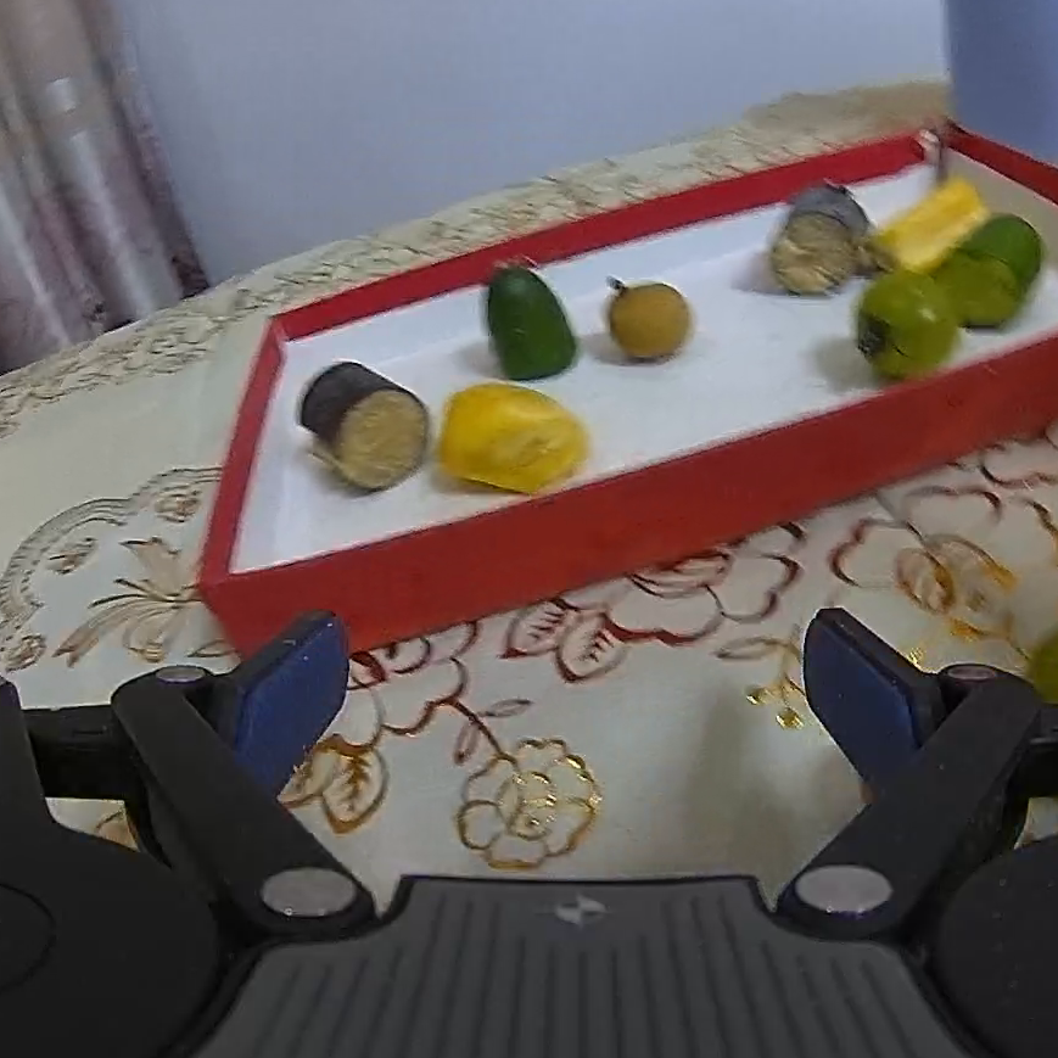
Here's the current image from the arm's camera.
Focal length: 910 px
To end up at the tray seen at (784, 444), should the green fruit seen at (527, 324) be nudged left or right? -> Right.
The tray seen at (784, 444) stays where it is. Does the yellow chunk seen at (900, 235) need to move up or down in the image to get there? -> Down.
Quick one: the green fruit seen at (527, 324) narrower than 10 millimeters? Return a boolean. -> False
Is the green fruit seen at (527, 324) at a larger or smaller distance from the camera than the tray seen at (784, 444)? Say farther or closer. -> Farther.
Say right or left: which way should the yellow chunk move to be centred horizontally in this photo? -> Left.
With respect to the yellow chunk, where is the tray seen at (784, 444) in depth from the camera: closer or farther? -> Closer.
